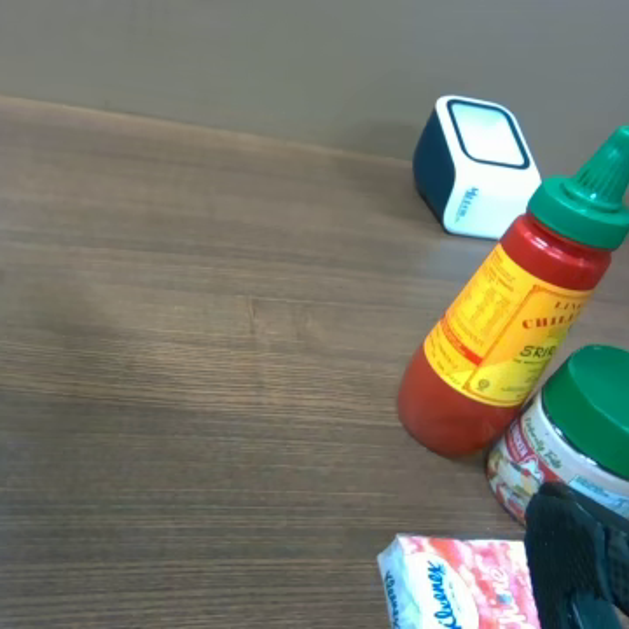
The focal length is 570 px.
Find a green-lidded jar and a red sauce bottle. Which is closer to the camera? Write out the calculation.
Green-lidded jar: pixel (612, 430), depth: about 24.2 cm
Red sauce bottle: pixel (493, 341), depth: about 27.0 cm
Compare the depths: 24.2 < 27.0
Answer: green-lidded jar
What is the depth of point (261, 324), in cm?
37.7
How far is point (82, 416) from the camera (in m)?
0.294
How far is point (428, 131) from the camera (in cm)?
55.5
